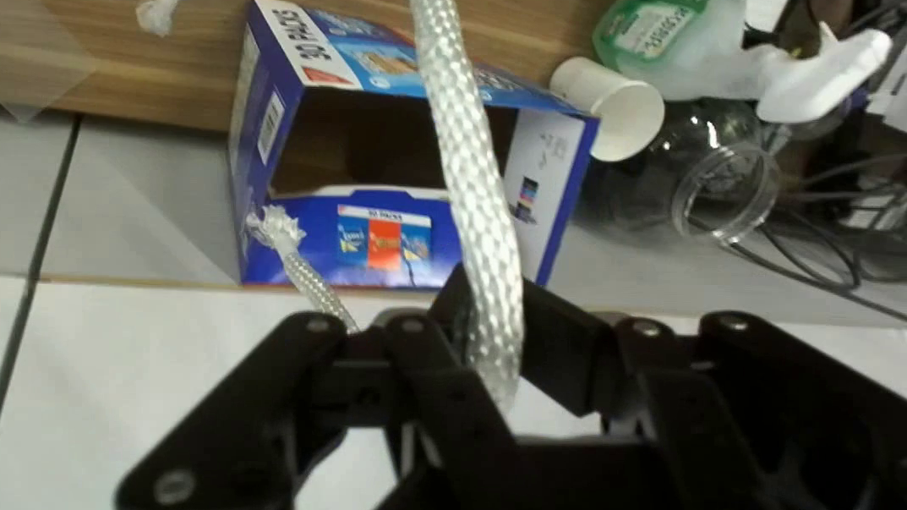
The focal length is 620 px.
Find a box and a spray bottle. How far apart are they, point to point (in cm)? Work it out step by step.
Box: at (334, 141), depth ≈ 67.6 cm
Spray bottle: at (672, 27), depth ≈ 60.1 cm
Gap across the image ≈ 34.7 cm
Depth gap = 67.6 - 60.1 = 7.5 cm
Total distance = sqrt(gap across the image^2 + depth gap^2) = sqrt(34.7^2 + 7.5^2) = 35.5 cm
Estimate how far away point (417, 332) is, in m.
0.12
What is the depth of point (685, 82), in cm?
59.4
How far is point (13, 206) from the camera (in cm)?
46.6
